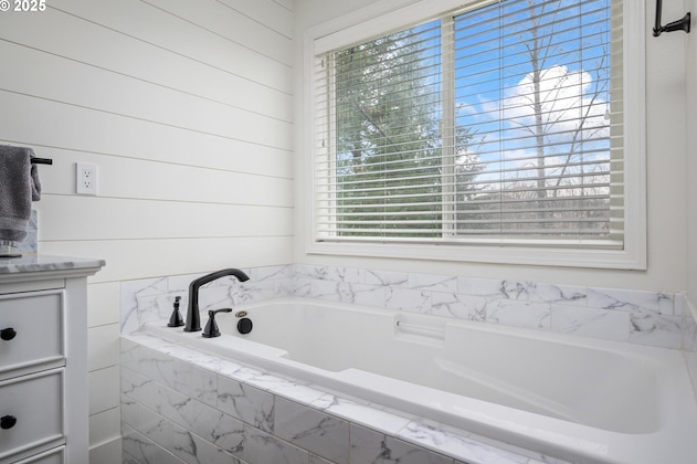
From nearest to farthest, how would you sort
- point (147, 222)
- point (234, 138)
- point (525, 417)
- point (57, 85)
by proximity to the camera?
point (525, 417) < point (57, 85) < point (147, 222) < point (234, 138)

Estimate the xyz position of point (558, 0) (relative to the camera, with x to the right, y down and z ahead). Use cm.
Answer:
(91, -100, 176)

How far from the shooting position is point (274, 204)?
2.56 metres

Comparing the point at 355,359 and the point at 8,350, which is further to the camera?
the point at 355,359

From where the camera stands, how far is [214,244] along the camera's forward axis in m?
2.20

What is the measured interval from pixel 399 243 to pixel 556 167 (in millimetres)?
863

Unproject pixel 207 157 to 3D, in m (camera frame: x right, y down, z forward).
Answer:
(-0.74, -0.39, 2.15)

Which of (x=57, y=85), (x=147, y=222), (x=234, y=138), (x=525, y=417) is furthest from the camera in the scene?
(x=234, y=138)

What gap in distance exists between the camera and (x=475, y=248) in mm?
1955

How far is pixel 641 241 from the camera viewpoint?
61.2 inches

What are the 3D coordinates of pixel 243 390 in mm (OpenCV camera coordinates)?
(-317, 479, 1235)

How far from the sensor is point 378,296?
7.48 ft

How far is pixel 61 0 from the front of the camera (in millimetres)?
1612

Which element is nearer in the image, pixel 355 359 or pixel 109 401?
pixel 109 401

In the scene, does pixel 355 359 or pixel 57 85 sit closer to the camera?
pixel 57 85

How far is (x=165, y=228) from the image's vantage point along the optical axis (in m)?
1.97

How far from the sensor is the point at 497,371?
5.60 feet

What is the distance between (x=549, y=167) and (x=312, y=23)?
5.68ft

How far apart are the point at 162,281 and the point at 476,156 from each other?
64.2 inches

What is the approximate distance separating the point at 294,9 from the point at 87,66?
1.47m

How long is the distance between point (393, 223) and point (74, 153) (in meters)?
1.54

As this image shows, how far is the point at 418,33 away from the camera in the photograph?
7.24 ft

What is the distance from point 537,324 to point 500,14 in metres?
1.43
